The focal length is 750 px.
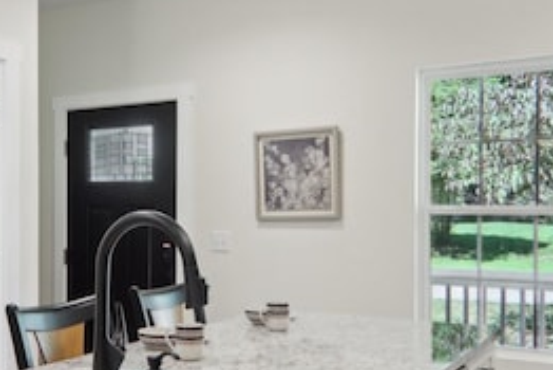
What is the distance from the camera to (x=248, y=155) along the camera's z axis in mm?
4544

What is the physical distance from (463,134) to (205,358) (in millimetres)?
2400

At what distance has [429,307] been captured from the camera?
4084mm

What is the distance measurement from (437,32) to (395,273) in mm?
1280

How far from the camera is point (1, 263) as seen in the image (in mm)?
3444

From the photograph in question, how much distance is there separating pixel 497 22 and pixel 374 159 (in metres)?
0.92

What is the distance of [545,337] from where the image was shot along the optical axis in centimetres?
388

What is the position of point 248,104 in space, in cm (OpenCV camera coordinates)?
(-18, -48, 454)

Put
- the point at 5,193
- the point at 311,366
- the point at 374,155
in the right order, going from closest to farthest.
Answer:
the point at 311,366
the point at 5,193
the point at 374,155

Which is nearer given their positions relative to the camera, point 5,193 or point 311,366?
point 311,366

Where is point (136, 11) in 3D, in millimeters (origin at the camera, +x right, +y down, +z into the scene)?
(-931, -1140, 4907)

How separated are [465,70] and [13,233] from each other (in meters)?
2.42

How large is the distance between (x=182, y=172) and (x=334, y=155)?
103cm

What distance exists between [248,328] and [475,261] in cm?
178

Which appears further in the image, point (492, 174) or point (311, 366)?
point (492, 174)

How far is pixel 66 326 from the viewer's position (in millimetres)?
2351

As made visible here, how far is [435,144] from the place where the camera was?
163 inches

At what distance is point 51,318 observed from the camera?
7.57 ft

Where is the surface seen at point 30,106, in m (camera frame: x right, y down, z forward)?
(-1.20, -0.38, 3.56)

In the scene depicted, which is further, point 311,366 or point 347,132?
point 347,132

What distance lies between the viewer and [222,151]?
15.2 ft

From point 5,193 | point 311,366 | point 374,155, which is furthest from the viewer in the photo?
point 374,155

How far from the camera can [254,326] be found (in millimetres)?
2698
